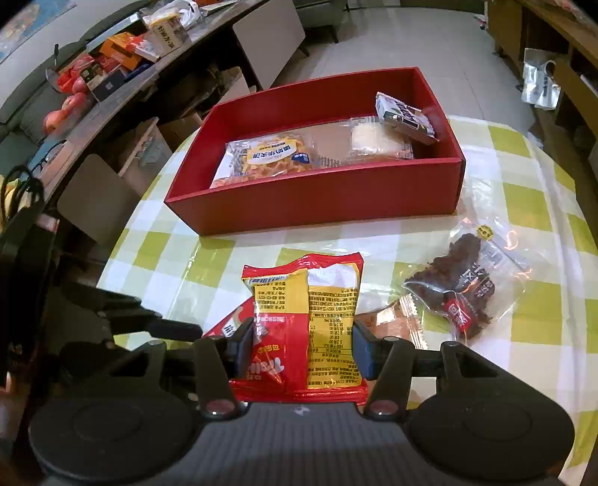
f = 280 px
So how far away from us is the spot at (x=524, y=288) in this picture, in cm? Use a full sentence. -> The distance from the camera to the spot at (x=524, y=288) is 18.1 centimeters.
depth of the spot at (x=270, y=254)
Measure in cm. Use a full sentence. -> In this image, the depth of the spot at (x=270, y=254) is roughly 27.8 centimeters.
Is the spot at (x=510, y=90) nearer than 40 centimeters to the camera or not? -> No
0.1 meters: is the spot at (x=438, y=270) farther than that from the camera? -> Yes
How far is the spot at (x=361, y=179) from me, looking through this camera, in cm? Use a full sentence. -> The z-distance from the camera to the spot at (x=361, y=179) is 21.4 centimeters.
